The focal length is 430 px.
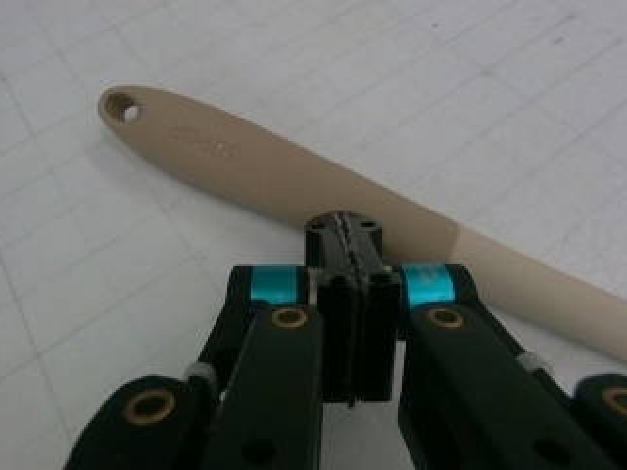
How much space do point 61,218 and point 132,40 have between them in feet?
0.280

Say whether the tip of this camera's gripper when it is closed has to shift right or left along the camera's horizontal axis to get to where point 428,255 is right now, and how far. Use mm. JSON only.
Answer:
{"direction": "right", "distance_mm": 22}

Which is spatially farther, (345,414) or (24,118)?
(24,118)

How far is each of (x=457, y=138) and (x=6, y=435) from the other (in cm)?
14.9

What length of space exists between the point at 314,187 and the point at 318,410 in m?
0.064

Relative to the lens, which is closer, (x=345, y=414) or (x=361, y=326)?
(x=361, y=326)

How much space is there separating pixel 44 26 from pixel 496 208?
0.196m

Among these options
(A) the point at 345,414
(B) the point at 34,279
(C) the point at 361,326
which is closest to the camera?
(C) the point at 361,326

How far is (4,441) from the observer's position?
0.098m

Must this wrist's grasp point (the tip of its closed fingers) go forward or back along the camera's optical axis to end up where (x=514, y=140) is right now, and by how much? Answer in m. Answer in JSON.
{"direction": "forward", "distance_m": 0.023}

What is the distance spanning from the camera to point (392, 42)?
0.529 feet

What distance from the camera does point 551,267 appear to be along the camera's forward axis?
0.363ft

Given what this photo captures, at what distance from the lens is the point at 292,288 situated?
7.6 centimetres

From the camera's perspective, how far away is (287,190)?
0.349 feet

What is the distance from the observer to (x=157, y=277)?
0.387 feet

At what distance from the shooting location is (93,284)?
0.117 meters

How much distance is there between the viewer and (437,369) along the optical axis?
5.7 centimetres

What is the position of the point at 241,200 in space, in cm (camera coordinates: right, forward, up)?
(-2.1, 12.5, 1.0)

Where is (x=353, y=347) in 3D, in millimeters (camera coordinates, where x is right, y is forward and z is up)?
(7, 75, -20)

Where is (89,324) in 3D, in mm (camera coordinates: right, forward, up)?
(-60, 112, -24)

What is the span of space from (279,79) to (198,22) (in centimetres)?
5.0

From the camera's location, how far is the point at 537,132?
0.137 metres

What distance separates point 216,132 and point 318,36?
0.073 m

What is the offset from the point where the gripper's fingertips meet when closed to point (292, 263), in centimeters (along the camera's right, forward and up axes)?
(-1.0, 0.3, -0.1)

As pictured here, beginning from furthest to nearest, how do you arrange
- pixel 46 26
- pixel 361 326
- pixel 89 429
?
pixel 46 26 → pixel 361 326 → pixel 89 429

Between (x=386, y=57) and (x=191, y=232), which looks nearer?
(x=191, y=232)

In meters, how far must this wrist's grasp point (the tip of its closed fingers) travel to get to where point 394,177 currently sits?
0.036
